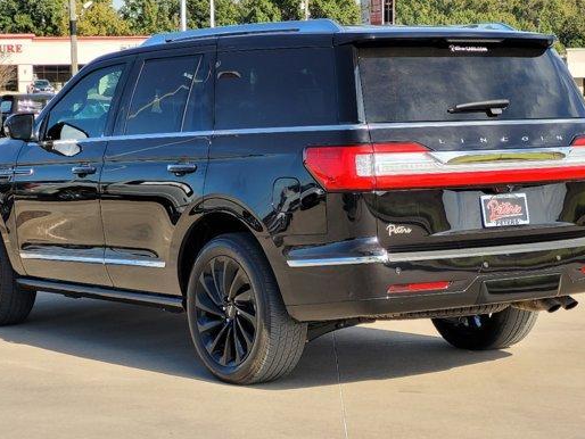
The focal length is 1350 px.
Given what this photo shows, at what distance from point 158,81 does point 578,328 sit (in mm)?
3382

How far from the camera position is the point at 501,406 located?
267 inches

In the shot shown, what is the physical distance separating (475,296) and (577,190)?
2.95 feet

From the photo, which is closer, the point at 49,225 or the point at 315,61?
the point at 315,61

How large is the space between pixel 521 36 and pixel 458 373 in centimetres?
193

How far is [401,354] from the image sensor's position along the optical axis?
833 cm

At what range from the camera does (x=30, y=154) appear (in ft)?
29.6

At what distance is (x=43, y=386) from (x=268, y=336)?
137 centimetres

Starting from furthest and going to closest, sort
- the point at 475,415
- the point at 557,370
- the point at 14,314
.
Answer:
the point at 14,314, the point at 557,370, the point at 475,415

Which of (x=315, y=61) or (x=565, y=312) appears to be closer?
(x=315, y=61)

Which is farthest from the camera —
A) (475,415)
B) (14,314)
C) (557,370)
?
(14,314)

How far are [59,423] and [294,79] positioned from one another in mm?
2169

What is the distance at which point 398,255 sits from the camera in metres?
6.69

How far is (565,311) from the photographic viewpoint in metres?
10.1

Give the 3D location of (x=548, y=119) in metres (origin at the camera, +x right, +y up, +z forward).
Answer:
(1.36, 0.53, 7.20)

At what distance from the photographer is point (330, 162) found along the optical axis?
264 inches

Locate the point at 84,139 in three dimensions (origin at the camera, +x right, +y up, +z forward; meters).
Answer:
(-1.31, 0.51, 8.52)

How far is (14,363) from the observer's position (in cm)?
826

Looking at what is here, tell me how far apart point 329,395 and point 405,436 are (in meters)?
1.01

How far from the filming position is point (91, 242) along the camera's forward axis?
8422mm

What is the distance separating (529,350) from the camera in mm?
8414

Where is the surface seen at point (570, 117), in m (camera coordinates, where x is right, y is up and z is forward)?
(1.50, 0.55, 7.31)

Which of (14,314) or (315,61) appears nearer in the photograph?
(315,61)
